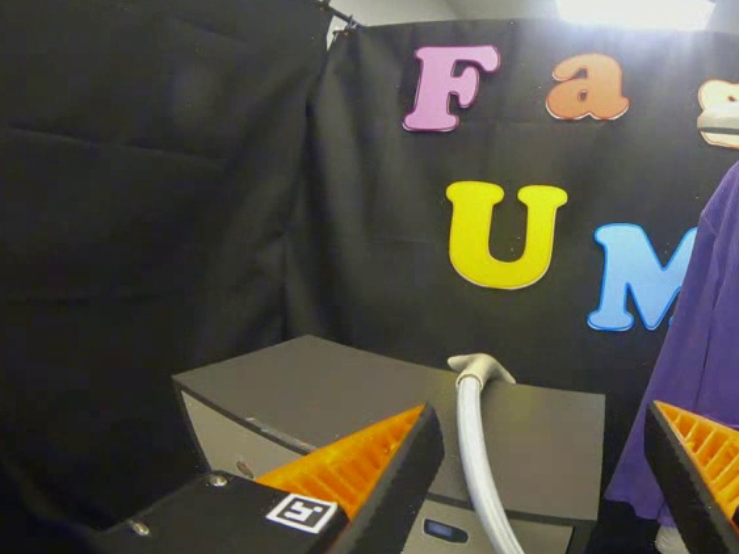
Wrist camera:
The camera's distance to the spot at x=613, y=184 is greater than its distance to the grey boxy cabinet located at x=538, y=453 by 19.5 inches.
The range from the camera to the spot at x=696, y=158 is 30.7 inches.
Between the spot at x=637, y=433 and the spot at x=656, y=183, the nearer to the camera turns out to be the spot at x=637, y=433.
